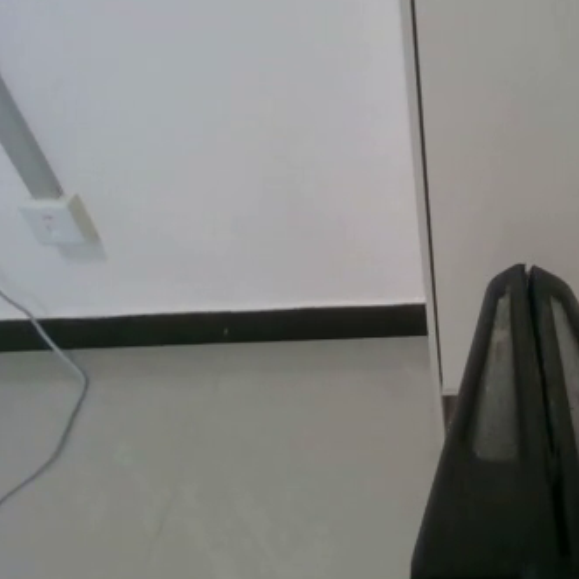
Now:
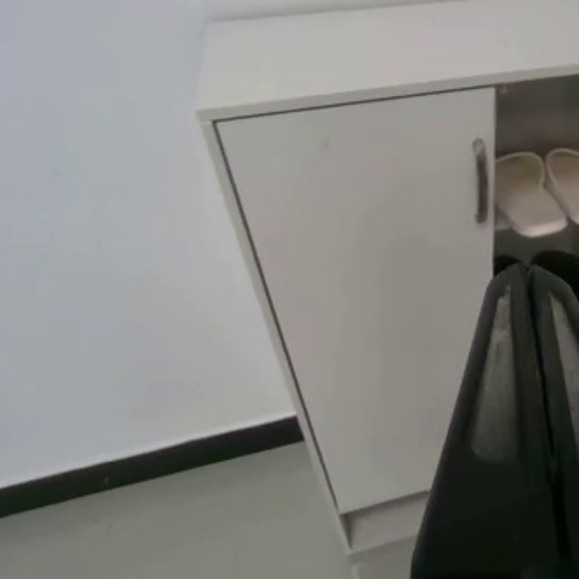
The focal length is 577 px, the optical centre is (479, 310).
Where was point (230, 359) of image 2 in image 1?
[361, 222]
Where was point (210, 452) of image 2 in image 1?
[325, 325]
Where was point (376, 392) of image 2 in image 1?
[517, 235]
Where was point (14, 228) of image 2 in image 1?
[186, 24]
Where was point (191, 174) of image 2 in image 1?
out of view
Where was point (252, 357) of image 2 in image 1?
[384, 225]
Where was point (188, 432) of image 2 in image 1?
[307, 299]
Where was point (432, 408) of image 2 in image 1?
[575, 277]
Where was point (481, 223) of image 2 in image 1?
out of view
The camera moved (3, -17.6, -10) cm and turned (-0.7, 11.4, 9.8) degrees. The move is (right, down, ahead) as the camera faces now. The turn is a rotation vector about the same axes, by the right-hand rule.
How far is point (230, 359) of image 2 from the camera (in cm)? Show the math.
Match in image 1: (361, 222)
Lens distortion: small
Without the rotation = (361, 222) rotated by (0.7, -11.4, -9.8) degrees = (220, 242)
Disparity in y = 242 - 359 = -117 px
Pixels from centre = 242 - 310 = -68 px
Depth = (focal length * move down - pixels from centre * move ahead) / disparity = (577 * (-17.6) - (-68) * (-10)) / (-117) = (-10155.2 - 680) / (-117) = -10835.2 / (-117) = 92.6 cm
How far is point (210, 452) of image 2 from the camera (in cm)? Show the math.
Match in image 1: (325, 325)
Lens distortion: small
Without the rotation = (325, 325) rotated by (0.7, -11.4, -9.8) degrees = (199, 357)
Disparity in y = 357 - 452 = -95 px
Pixels from centre = 357 - 310 = 47 px
Depth = (focal length * move down - pixels from centre * move ahead) / disparity = (577 * (-17.6) - 47 * (-10)) / (-95) = (-10155.2 - (-470)) / (-95) = -9685.2 / (-95) = 101.9 cm
